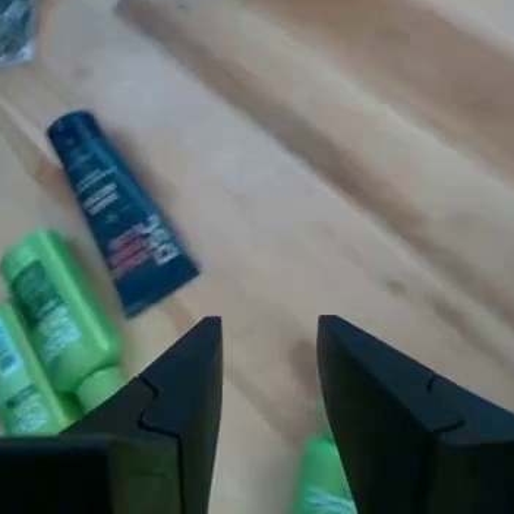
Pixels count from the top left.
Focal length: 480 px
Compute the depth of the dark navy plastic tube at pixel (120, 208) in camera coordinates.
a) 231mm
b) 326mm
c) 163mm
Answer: a
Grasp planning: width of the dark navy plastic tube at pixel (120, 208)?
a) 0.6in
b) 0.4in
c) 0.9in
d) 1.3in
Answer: d
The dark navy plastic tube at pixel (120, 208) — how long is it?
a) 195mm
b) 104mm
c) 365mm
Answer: b
